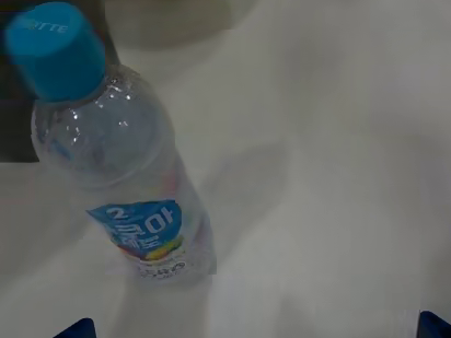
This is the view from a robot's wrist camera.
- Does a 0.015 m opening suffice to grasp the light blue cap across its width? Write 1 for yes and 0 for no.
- 0
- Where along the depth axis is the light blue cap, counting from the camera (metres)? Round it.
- around 0.15 m
